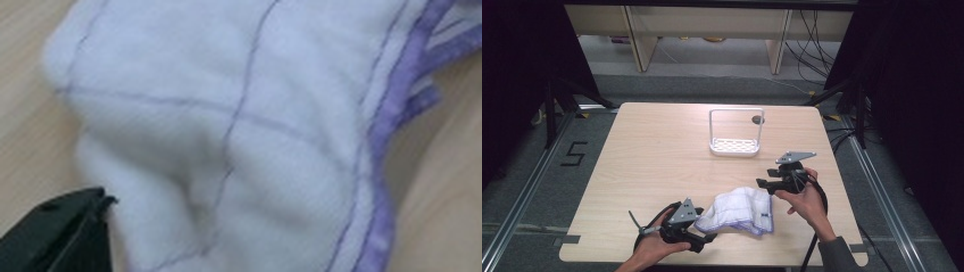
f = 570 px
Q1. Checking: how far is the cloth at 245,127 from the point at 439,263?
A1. It's about 6.7cm.

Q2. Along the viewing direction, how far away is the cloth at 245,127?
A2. Roughly 13.0cm from the viewpoint.

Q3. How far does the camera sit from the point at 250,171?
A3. Somewhere near 12.7cm.

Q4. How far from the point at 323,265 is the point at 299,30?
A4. roughly 6.1cm

